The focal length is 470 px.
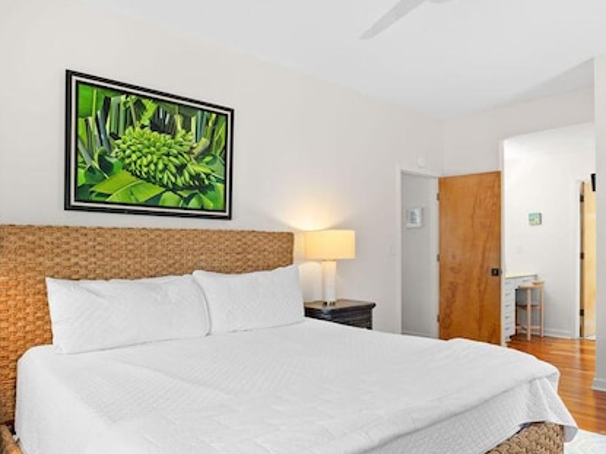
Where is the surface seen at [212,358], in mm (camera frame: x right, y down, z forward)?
(-422, 619, 2211)

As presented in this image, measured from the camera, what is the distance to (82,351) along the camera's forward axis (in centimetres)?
236

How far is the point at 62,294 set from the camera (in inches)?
96.4

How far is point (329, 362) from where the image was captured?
209cm

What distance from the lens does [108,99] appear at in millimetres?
3063

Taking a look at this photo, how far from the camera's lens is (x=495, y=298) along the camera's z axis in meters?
5.07

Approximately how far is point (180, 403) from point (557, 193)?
20.8 feet

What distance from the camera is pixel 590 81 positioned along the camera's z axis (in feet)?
14.0

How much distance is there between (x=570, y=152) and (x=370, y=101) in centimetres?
319

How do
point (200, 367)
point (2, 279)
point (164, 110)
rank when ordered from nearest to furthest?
point (200, 367) → point (2, 279) → point (164, 110)

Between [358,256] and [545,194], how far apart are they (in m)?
3.57

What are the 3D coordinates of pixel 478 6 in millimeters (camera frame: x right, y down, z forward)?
(1095, -1366, 3011)

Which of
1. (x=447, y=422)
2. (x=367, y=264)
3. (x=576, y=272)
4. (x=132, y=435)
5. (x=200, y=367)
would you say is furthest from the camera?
(x=576, y=272)

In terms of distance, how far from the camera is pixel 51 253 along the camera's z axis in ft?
8.92

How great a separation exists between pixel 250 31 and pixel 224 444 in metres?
2.94

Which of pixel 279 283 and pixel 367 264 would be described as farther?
pixel 367 264

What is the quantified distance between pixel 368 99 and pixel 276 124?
49.1 inches

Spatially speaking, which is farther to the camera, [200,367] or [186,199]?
[186,199]

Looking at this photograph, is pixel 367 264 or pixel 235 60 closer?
pixel 235 60

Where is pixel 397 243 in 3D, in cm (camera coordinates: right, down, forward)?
(101, 18, 498)

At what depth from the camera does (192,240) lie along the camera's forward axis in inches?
130

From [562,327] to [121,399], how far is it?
6.26m

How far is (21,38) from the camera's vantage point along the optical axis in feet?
9.19
